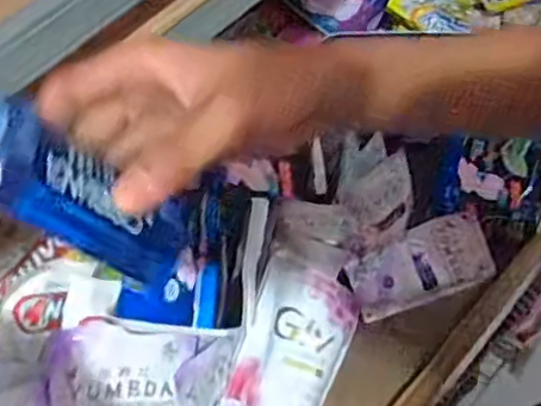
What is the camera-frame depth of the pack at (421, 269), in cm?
76.6
